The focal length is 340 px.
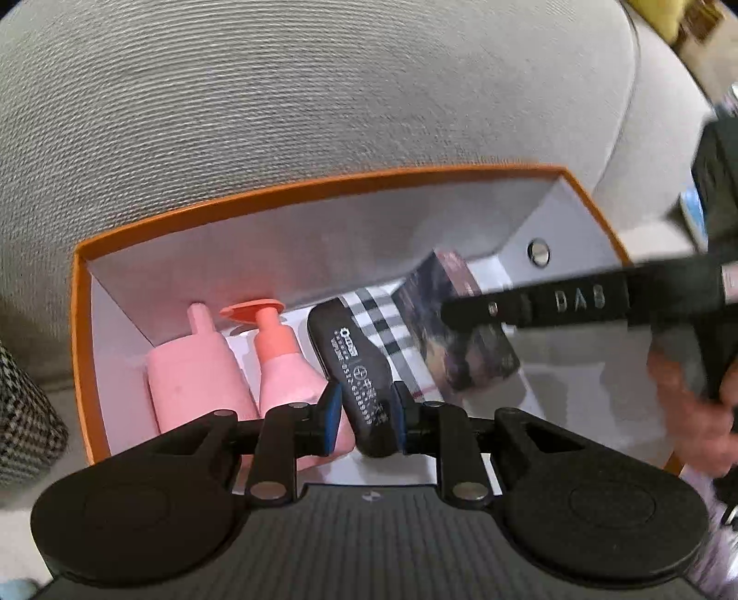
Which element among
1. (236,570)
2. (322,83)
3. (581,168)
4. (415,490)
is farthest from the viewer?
(581,168)

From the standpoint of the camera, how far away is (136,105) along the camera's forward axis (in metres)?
0.098

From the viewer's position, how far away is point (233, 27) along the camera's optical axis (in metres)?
0.095

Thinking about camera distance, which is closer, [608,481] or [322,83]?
[608,481]

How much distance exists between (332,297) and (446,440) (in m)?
0.167

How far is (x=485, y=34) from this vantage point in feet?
0.456

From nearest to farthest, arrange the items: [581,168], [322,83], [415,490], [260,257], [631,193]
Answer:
[415,490] < [322,83] < [260,257] < [581,168] < [631,193]

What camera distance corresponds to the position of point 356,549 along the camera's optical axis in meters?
0.047

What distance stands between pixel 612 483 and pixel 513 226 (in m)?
0.241

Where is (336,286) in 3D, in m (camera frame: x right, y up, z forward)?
(-0.019, 0.015, 0.229)

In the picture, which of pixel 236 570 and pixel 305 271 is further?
pixel 305 271

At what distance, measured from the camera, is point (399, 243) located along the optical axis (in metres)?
0.216

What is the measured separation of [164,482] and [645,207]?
649 mm

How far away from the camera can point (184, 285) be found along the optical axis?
0.161 metres

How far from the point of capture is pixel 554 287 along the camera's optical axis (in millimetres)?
131

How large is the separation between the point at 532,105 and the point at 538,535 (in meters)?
0.241

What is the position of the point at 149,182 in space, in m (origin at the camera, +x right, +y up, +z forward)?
(-0.095, 0.056, 0.125)

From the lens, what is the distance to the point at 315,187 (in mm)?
147

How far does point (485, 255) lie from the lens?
0.288 meters

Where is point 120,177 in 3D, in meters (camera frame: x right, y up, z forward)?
(-0.105, 0.057, 0.115)

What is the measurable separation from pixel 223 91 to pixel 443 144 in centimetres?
12.4

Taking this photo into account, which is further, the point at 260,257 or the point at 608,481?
the point at 260,257
